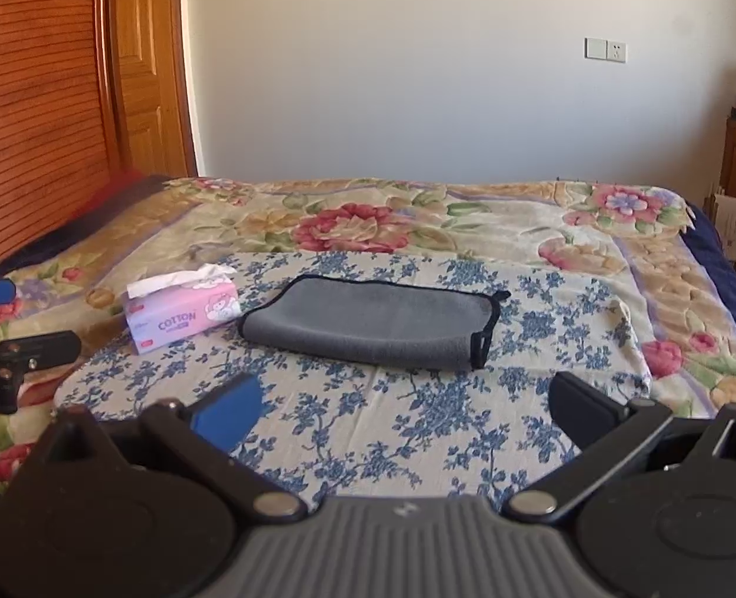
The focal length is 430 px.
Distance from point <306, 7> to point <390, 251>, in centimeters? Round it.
Straight line: 145 centimeters.

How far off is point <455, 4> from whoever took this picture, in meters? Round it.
About 1.40 meters.

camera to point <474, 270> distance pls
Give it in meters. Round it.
It's 0.65 meters away.

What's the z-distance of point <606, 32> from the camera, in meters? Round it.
1.26 meters.

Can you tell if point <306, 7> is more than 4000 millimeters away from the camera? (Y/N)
N.

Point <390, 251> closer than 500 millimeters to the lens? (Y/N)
N.

